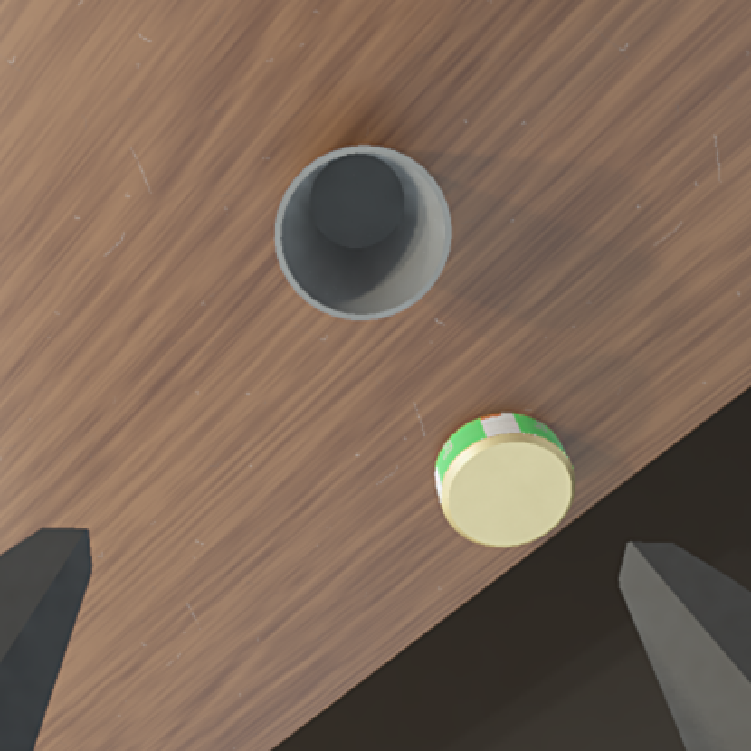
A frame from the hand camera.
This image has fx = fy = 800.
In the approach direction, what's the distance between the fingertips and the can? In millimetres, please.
305
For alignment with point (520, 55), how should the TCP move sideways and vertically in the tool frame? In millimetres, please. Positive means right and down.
[98, -75]
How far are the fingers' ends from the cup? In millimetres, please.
334
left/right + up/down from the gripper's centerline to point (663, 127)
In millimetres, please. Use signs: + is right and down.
[180, -39]
